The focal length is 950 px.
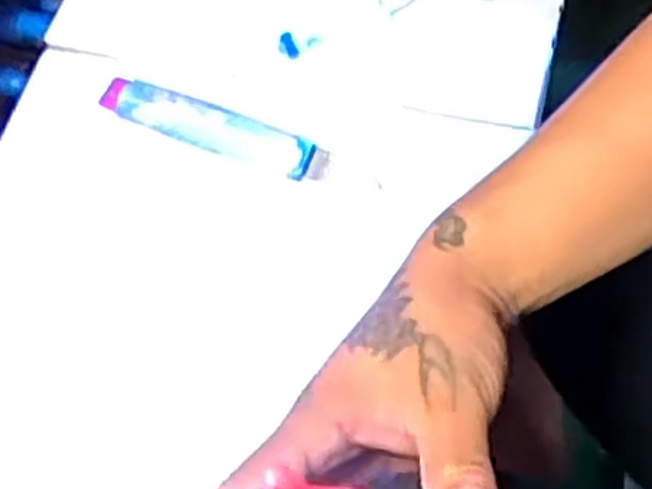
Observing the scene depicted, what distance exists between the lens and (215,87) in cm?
55.4

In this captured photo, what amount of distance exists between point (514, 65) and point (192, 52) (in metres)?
0.19

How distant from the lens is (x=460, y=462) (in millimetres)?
325

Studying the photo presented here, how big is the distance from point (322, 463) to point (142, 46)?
0.32 metres

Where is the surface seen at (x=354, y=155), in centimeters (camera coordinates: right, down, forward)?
(1.6, -5.0, 53.3)

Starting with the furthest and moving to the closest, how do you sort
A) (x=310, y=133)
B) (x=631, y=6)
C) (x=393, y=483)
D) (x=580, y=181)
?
(x=631, y=6) > (x=310, y=133) > (x=580, y=181) > (x=393, y=483)

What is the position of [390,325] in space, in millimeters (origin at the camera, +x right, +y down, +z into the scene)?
(26, 31, 377)

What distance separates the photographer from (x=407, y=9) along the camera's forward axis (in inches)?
22.10

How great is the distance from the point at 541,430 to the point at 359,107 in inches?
21.38

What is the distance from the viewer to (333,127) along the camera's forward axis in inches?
20.97

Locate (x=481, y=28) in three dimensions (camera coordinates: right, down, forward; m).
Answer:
(0.093, -0.130, 0.558)

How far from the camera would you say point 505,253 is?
393 mm

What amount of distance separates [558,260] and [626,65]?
0.291 ft

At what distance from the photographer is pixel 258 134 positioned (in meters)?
0.54

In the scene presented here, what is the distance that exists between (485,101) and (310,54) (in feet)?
0.34

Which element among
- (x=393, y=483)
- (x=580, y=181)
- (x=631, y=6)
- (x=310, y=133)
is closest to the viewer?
(x=393, y=483)

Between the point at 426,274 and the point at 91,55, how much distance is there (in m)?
0.29

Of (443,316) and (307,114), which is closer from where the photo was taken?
(443,316)

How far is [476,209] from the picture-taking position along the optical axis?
0.39 meters

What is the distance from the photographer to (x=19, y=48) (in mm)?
641

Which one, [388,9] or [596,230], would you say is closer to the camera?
[596,230]

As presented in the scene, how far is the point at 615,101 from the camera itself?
1.285ft
